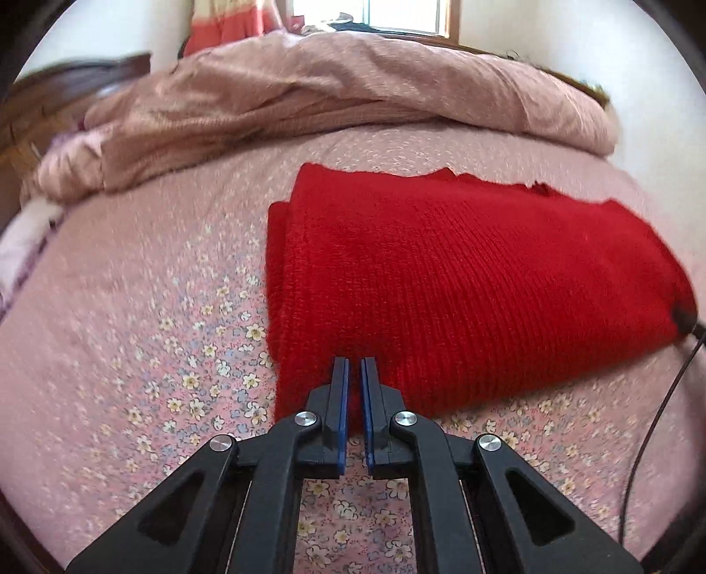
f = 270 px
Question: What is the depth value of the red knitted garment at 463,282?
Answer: 0.132 m

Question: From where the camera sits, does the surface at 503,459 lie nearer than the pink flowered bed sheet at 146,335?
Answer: Yes

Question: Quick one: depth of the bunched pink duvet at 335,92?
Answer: 0.322 m

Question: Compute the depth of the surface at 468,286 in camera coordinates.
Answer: 0.130 m

